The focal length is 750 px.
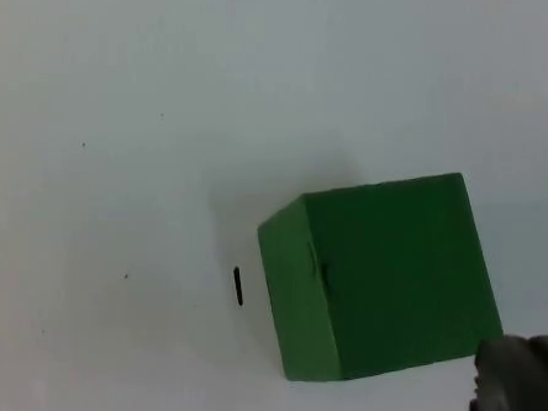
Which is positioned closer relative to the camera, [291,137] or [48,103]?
[48,103]

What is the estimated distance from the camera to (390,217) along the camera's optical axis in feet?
0.679

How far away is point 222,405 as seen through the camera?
23.3cm

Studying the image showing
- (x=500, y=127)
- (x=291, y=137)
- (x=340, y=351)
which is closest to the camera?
(x=340, y=351)

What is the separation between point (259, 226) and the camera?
0.804 ft

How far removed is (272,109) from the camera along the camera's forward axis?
262 mm

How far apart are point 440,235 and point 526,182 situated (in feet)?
0.296

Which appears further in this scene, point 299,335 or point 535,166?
point 535,166

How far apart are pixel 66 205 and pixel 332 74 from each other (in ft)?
0.346

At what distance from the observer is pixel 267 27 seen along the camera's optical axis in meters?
0.269

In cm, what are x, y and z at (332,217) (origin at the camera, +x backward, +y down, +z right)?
(-20.3, 0.3, 1.6)

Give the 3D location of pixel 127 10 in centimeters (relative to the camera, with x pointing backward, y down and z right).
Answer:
(-25.5, -6.7, -5.0)

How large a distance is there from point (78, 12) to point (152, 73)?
1.25 inches

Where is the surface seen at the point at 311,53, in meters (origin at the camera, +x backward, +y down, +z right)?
(-0.272, -0.055, 0.014)

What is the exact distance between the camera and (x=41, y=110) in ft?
0.781

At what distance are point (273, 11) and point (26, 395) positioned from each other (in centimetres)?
15.3

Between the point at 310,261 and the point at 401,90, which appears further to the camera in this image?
the point at 401,90

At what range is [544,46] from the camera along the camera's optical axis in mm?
302

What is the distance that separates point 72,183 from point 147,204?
0.080 feet

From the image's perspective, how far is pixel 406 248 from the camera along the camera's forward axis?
0.675 ft

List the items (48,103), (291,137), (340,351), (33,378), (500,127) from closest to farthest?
(340,351), (33,378), (48,103), (291,137), (500,127)

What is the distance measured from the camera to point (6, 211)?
0.746 ft

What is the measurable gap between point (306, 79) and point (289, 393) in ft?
0.353
